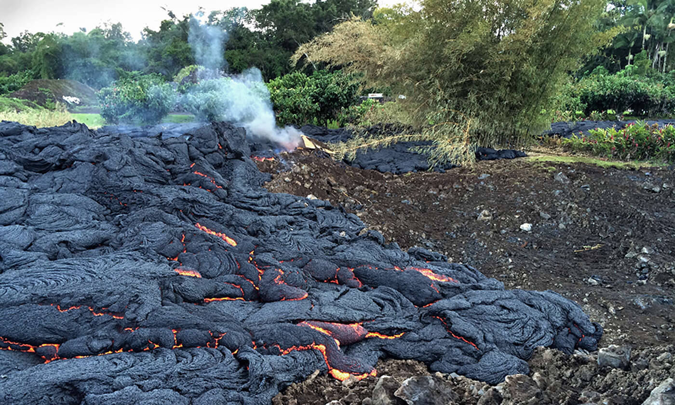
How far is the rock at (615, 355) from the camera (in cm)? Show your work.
Edges: (597, 357), (630, 357)
True size ≈ 17.6 cm
Size in pixels = 630 − 597 = 33 px
Focal length ≈ 480 px
Distance from the camera = focal length × true size ÷ size in pixels = 480 × 17.6 ÷ 33 = 256.0 cm
